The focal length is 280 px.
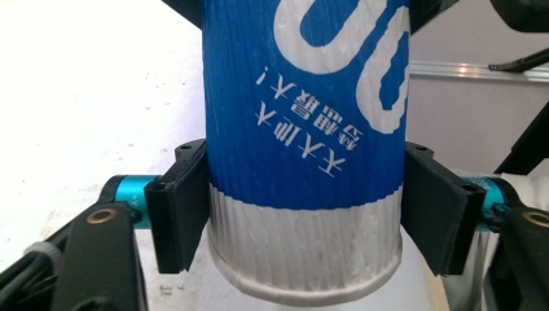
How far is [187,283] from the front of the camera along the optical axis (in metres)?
0.178

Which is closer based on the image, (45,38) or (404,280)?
(404,280)

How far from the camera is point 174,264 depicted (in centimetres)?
7.7

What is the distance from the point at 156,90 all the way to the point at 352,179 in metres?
0.257

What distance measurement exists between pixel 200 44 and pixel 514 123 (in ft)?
4.038

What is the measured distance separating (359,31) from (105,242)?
0.244ft

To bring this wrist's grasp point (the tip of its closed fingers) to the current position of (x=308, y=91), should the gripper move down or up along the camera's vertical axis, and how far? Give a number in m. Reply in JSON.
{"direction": "up", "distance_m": 0.022}

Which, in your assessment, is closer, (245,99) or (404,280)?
(245,99)

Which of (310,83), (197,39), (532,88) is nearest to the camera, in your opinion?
(310,83)

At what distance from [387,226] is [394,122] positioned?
0.031m

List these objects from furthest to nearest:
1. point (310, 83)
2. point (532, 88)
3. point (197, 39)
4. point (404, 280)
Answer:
point (532, 88) → point (197, 39) → point (404, 280) → point (310, 83)

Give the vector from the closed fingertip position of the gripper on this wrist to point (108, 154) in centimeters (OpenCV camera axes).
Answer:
(-15.2, -0.6, 12.6)

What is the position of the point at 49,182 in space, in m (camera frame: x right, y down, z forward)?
(-0.183, 0.023, 0.227)

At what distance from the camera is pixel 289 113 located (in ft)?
0.234

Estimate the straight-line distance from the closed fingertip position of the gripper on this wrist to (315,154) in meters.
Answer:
0.040

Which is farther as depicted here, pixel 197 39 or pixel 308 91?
pixel 197 39

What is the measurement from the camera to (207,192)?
0.093 meters

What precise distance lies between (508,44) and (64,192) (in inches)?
65.05

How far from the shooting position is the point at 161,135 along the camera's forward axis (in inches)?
9.71

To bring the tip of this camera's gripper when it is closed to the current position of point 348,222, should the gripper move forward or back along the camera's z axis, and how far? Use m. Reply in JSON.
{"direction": "back", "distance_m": 0.035}

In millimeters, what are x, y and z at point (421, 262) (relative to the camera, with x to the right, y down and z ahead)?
(94, 69, 177)

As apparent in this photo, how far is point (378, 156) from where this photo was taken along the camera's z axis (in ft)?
0.251

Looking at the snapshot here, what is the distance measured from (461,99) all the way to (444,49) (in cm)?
27.0

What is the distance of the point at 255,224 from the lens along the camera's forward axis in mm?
78

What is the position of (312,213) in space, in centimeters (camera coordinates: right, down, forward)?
(1.1, 1.6, 7.5)

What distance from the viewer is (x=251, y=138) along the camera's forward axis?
0.244ft

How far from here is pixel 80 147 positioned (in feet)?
0.805
